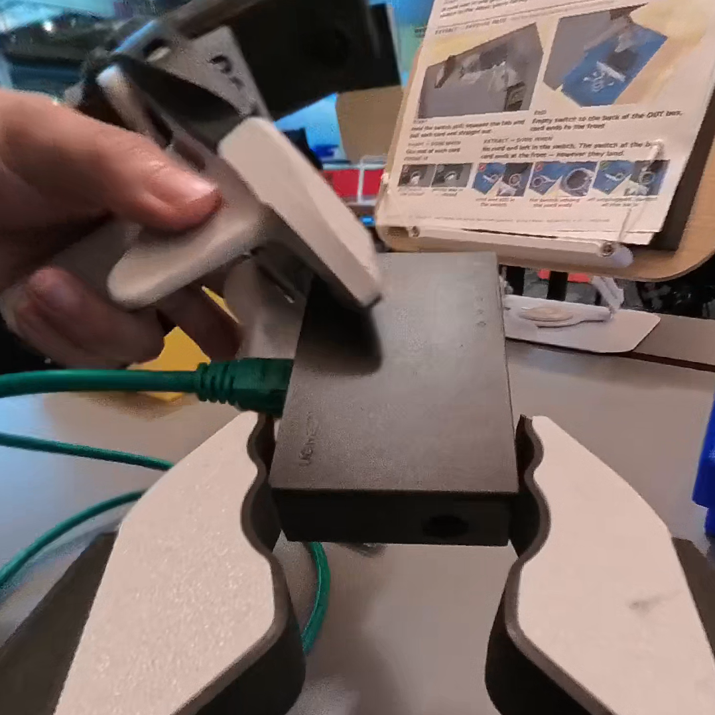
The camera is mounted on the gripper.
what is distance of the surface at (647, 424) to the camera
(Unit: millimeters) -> That's 370 mm.
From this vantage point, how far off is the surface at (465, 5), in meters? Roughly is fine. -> It's about 0.60 m away.
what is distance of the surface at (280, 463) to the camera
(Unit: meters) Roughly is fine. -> Roughly 0.11 m.
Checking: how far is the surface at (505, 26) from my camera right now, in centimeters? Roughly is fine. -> Looks like 56 cm.
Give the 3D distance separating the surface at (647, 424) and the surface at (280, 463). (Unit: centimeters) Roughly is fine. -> Roughly 35 cm in a straight line.
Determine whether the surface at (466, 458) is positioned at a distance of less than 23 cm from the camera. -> yep
